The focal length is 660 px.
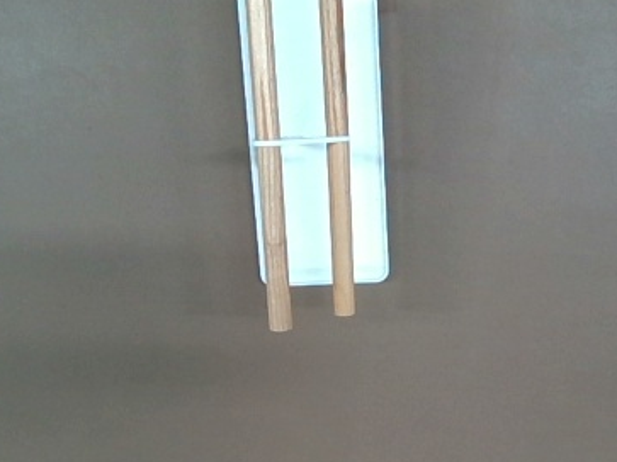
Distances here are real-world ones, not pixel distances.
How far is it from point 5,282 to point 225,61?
10.15 inches

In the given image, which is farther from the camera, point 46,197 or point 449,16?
point 46,197

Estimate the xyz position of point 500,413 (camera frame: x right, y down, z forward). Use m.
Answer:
(0.168, 0.159, 0.550)

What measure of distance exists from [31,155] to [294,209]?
8.73 inches

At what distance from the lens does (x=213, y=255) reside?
55.5cm

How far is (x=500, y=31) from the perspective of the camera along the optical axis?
0.509 m

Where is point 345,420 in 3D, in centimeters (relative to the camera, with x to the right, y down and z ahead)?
(3.3, 16.6, 56.5)

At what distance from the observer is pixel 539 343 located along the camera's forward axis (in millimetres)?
538

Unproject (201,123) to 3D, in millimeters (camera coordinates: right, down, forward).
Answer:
(-82, -84, 541)

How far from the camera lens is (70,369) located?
58.1cm

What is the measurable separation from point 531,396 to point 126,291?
14.00 inches

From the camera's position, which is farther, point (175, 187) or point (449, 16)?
point (175, 187)

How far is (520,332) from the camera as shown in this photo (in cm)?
53.9

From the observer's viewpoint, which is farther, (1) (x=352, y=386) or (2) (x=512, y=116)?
(1) (x=352, y=386)

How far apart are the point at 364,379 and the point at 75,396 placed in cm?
25.0

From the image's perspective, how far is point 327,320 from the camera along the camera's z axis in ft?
1.816

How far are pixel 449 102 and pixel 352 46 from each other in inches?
3.39

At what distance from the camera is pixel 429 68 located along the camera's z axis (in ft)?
1.700

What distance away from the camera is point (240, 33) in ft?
1.725

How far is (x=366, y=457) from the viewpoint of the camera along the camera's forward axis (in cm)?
56.8

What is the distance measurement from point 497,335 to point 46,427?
1.309 feet
